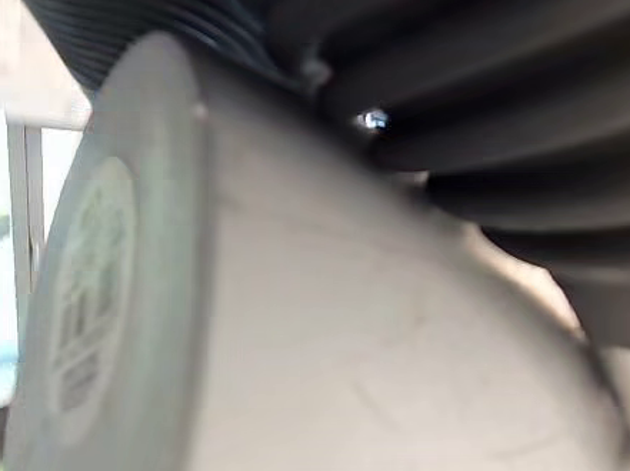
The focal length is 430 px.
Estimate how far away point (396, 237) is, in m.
0.062
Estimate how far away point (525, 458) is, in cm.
6.5
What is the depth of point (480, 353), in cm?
6.5
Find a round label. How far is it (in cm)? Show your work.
Pixel: (92, 287)
Opposite edges: (73, 442), (108, 158)
Size in pixels = √((108 − 73)² + (442 − 158)²) = 286 px
Real size ≈ 4.4 cm
Depth = focal length × real size / size in pixels = 430 × 4.4 / 286 = 6.6 cm
